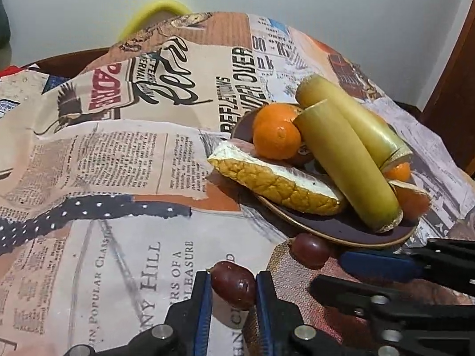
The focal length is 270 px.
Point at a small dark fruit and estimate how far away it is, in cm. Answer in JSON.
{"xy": [310, 250], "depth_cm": 17.2}
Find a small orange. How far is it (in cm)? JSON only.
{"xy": [278, 140], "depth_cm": 18.0}
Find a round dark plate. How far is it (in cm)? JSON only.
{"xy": [344, 228], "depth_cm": 20.1}
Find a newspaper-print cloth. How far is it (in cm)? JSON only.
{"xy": [87, 218], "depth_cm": 15.8}
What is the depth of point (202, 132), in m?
0.246
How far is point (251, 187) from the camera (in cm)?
19.0
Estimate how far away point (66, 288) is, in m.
0.128
